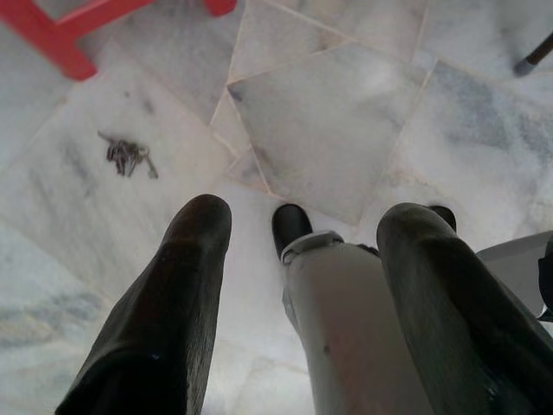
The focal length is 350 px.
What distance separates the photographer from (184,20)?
0.63 meters

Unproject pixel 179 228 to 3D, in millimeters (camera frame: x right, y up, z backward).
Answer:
(-23, -5, -84)

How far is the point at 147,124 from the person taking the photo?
2.089 feet

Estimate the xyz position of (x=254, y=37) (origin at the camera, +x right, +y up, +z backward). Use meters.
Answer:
(-0.041, 0.305, -0.632)

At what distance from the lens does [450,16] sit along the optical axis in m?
0.63

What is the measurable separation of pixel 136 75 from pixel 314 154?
353 mm

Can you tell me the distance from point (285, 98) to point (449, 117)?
0.30m

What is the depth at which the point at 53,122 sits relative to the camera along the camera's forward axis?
0.64 m

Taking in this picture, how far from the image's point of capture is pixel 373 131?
0.64m

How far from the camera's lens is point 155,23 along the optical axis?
2.072 feet

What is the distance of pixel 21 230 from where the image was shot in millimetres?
648

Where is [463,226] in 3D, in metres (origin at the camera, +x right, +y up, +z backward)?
(0.346, -0.038, -0.647)

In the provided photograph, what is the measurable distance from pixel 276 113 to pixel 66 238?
451 mm

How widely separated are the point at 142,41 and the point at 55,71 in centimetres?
16.6

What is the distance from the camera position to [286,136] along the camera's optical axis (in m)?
0.64

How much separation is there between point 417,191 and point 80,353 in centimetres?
69.7

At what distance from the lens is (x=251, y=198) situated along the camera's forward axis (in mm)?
641

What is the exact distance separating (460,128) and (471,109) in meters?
0.04
